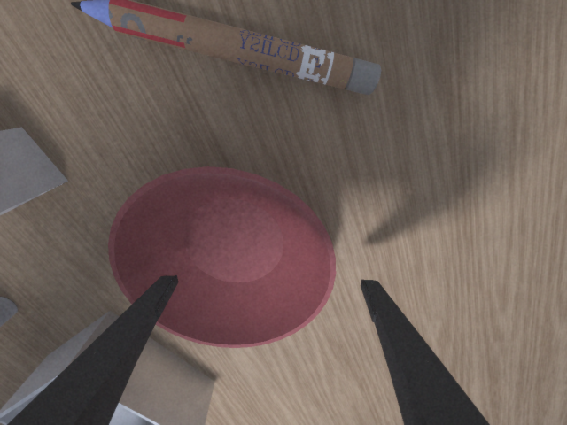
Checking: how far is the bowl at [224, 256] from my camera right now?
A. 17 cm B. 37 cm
A
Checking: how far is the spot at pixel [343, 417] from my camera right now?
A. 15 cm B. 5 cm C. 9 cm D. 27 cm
D
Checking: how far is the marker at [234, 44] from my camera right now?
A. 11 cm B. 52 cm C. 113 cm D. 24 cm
A
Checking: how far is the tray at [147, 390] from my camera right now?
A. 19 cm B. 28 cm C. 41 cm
A
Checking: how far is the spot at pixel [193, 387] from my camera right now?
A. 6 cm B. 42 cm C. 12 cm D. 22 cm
D
